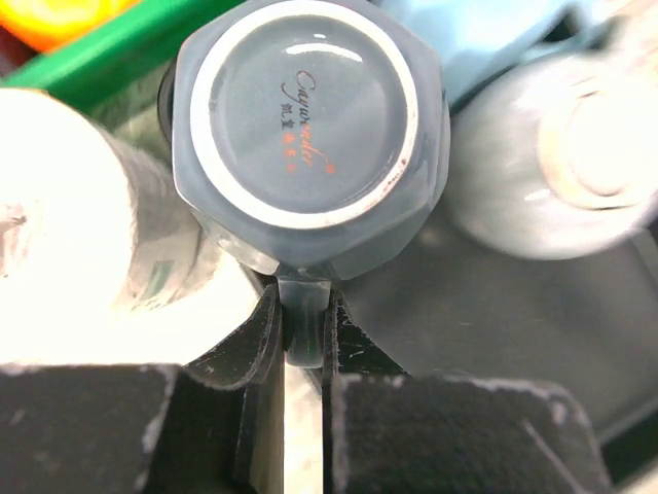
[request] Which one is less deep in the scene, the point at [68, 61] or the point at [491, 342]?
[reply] The point at [68, 61].
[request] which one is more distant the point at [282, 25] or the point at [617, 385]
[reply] The point at [617, 385].
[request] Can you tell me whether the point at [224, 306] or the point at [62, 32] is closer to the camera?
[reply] The point at [62, 32].
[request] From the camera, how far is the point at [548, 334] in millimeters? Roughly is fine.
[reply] 256 mm.
